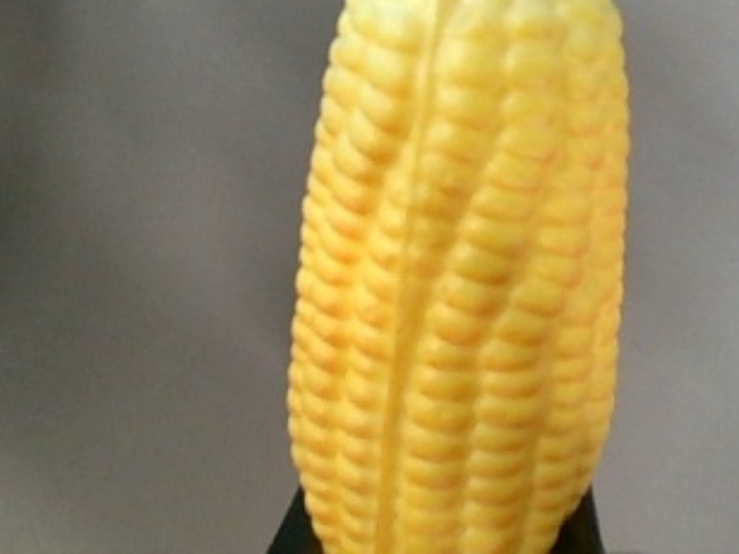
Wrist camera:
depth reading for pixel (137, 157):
34.1 cm
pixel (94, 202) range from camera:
35.0 cm
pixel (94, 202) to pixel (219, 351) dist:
7.0 cm
